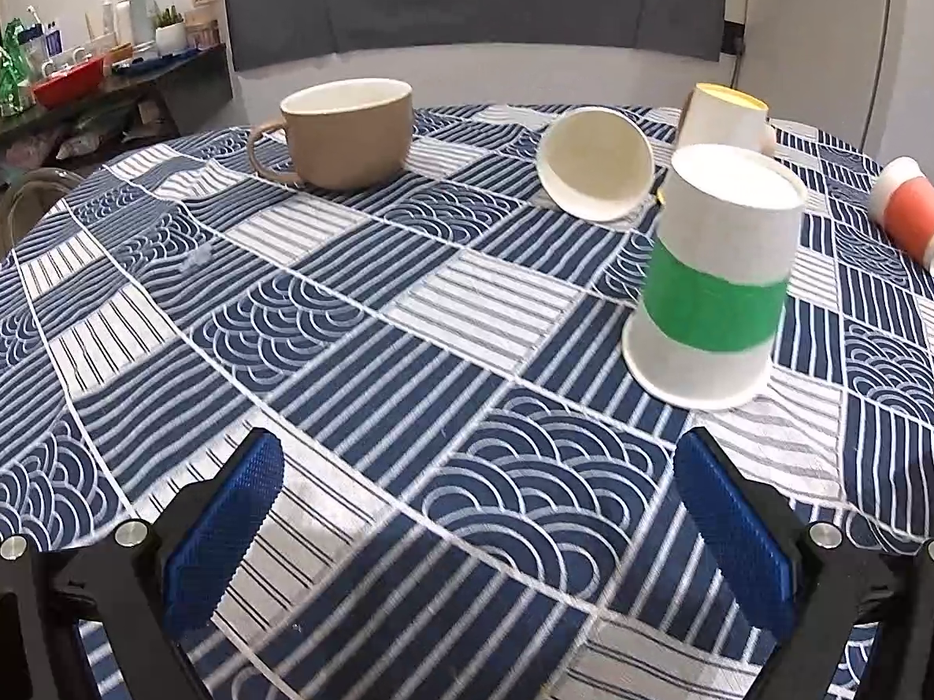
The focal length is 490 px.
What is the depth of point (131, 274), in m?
0.264
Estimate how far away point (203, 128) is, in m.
0.805
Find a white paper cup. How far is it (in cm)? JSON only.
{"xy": [593, 158], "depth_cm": 30.7}
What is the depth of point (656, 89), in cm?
106.9
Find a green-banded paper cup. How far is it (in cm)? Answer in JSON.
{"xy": [698, 339], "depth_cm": 17.1}
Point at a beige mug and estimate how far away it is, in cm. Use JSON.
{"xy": [348, 133], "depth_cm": 30.8}
